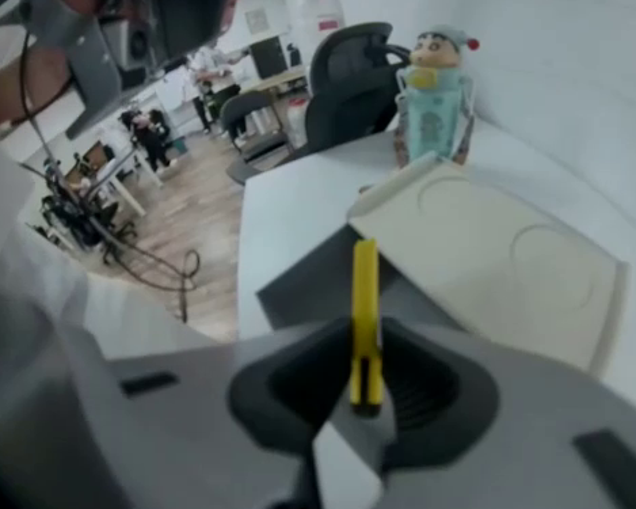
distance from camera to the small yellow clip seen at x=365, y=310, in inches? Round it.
Roughly 4in.
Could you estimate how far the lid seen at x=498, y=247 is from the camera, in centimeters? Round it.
Roughly 13cm.
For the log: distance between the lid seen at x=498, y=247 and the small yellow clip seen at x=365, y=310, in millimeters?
Roughly 125mm.
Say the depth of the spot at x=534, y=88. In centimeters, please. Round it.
Roughly 17cm.
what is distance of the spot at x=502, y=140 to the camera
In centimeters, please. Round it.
Roughly 29cm.
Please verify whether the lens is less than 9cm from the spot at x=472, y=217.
No.
